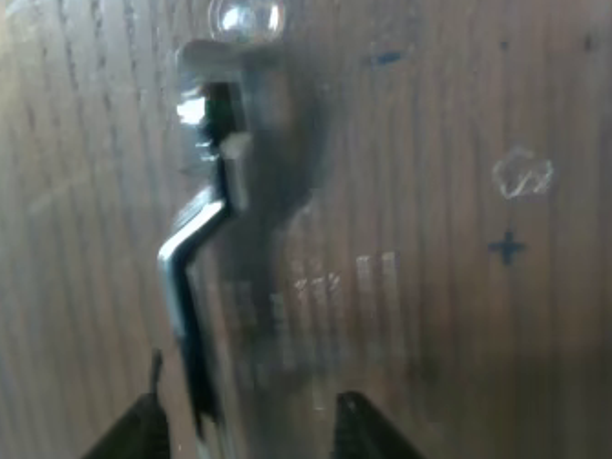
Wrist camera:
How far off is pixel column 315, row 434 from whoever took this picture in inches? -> 4.7 inches
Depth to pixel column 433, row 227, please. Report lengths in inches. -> 4.2 inches
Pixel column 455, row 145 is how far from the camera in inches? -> 4.0 inches
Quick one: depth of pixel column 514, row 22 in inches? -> 3.8 inches
